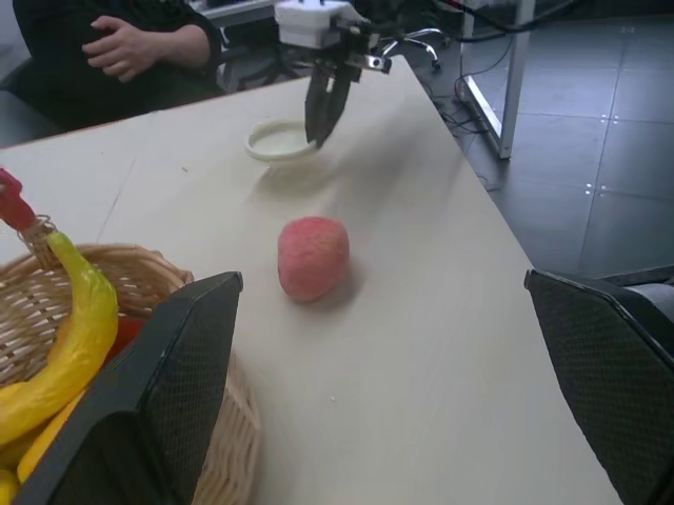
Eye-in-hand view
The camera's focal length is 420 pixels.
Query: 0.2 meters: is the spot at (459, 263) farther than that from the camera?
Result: yes
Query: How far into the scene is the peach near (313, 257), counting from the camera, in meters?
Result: 0.292
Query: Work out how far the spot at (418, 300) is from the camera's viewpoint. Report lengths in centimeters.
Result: 29.4
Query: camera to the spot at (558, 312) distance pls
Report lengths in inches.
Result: 3.5
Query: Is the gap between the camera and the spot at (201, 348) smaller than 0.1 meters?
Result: yes
